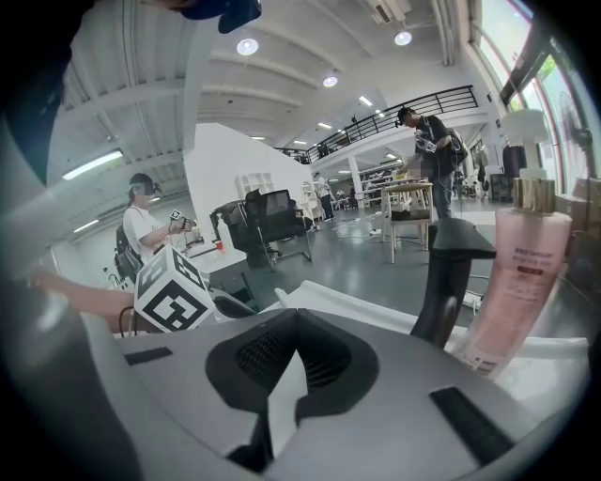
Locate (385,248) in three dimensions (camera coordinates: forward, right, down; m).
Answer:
(1.550, 1.022, 0.112)

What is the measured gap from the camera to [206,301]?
0.135 metres

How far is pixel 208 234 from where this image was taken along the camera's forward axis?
8.375 ft

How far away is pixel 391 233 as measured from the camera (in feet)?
3.770

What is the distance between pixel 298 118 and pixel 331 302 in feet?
27.376

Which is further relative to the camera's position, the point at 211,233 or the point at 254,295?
the point at 211,233

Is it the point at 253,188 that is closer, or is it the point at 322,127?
the point at 253,188

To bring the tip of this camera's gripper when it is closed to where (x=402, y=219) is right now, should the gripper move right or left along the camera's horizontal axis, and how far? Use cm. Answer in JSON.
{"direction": "right", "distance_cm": 87.4}

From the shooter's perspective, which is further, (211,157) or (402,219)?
(211,157)

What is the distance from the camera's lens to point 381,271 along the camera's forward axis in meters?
1.143

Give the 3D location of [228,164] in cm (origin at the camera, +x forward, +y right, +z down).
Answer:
(316.8, -181.7, -189.6)

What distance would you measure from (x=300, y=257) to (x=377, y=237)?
46.43 inches

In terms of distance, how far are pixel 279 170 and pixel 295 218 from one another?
118.32 inches

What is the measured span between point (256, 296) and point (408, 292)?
106.0 centimetres

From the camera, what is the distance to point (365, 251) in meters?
1.621

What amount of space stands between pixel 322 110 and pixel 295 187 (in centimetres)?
434.0

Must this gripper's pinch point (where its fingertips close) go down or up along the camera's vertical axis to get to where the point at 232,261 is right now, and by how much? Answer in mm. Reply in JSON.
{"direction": "down", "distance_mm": 91}

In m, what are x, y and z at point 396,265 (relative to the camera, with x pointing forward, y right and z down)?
(1.151, 0.890, 0.242)

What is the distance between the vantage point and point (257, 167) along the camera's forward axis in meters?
3.720

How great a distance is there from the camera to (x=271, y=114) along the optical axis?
557.9 cm

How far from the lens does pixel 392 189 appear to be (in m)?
0.980

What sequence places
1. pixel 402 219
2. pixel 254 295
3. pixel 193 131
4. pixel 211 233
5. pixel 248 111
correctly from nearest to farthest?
pixel 254 295 → pixel 402 219 → pixel 193 131 → pixel 211 233 → pixel 248 111

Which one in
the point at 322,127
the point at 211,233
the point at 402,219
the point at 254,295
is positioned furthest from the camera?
the point at 322,127

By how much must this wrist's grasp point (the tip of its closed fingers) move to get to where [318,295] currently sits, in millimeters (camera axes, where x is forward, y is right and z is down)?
(228, 53, 86)

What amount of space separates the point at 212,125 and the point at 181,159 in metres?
1.430

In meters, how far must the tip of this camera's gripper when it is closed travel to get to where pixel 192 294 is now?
0.110

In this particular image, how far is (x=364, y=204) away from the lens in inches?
215.23
